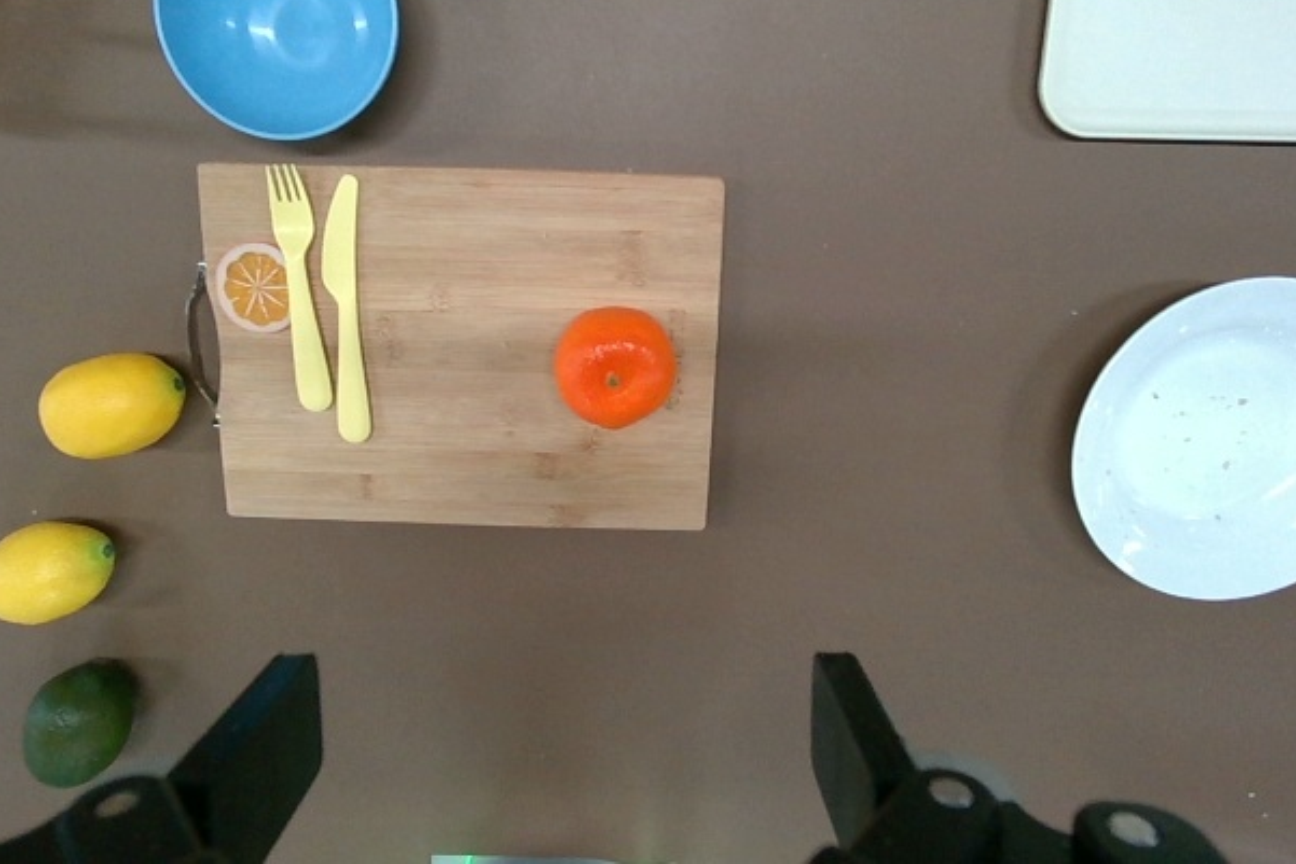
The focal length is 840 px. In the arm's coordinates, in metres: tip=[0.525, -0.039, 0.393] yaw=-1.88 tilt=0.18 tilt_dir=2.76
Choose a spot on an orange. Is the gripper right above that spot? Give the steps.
Orange: at (611, 358)
Going straight down, the gripper lands at: (611, 296)
Error right in the picture ≈ 0.001 m
Error up in the picture ≈ -0.025 m
Picture right, in the arm's axes = (cos(yaw), sin(yaw)) = (cos(-1.88), sin(-1.88)) = (-0.304, -0.953)
Picture up, in the arm's axes = (-sin(yaw), cos(yaw)) = (0.953, -0.304)
Move = error right × picture right + error up × picture up = 0.001 × (-0.304, -0.953) + (-0.025) × (0.953, -0.304) = (-0.024, 0.007) m
Target = tip + move = (0.525, -0.039) + (-0.024, 0.007) = (0.501, -0.032) m
Length of the move = √((-0.024)² + 0.007²) = 0.025 m
Lined up (within 0.02 m)? 0.025 ≥ 0.02, so no
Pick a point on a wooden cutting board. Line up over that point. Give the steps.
Wooden cutting board: at (481, 261)
Going straight down, the gripper lands at: (611, 296)
Error right in the picture ≈ -0.081 m
Error up in the picture ≈ 0.024 m
Picture right, in the arm's axes = (cos(yaw), sin(yaw)) = (cos(-1.88), sin(-1.88)) = (-0.304, -0.953)
Picture up, in the arm's axes = (-sin(yaw), cos(yaw)) = (0.953, -0.304)
Move = error right × picture right + error up × picture up = -0.081 × (-0.304, -0.953) + 0.024 × (0.953, -0.304) = (0.047, 0.070) m
Target = tip + move = (0.525, -0.039) + (0.047, 0.070) = (0.572, 0.031) m
Length of the move = √(0.047² + 0.070²) = 0.084 m
Lined up already (within 0.02 m)? 0.084 ≥ 0.02, so no
